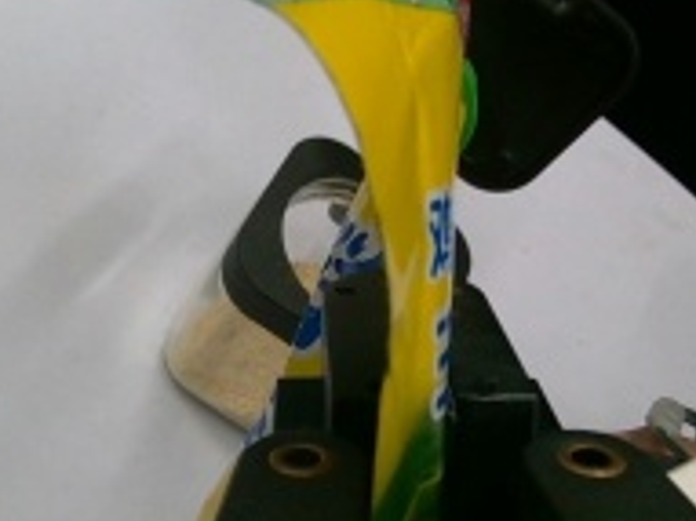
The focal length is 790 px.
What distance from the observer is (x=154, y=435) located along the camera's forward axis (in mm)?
277

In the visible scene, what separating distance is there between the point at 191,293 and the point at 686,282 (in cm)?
30.5

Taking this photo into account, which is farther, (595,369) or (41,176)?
(595,369)

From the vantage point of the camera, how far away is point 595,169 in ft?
1.587

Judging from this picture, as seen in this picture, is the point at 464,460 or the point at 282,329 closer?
the point at 464,460

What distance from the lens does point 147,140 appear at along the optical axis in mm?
340

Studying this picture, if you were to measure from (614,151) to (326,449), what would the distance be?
0.464m

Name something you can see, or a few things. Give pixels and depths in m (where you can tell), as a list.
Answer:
- lid (537, 60): 0.250 m
- jar (249, 340)

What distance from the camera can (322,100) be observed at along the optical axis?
40.4cm

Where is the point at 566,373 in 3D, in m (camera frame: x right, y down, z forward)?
(0.107, 0.056, 0.390)

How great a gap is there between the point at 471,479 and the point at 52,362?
22.4 centimetres

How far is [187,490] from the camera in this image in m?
0.273

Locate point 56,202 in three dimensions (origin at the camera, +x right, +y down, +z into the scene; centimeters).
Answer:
(-11.3, -2.2, 30.5)

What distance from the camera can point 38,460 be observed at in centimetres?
25.3

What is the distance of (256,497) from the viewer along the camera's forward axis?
7.0 cm

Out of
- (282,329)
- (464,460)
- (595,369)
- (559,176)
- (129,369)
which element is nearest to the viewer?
(464,460)

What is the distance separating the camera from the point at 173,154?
13.53 inches
